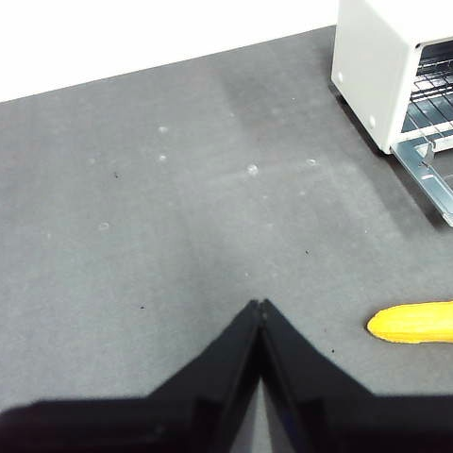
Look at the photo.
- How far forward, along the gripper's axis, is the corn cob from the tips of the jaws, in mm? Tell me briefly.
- About 283 millimetres, forward only.
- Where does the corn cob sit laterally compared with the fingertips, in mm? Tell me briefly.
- 182 millimetres right to line up with the corn cob.
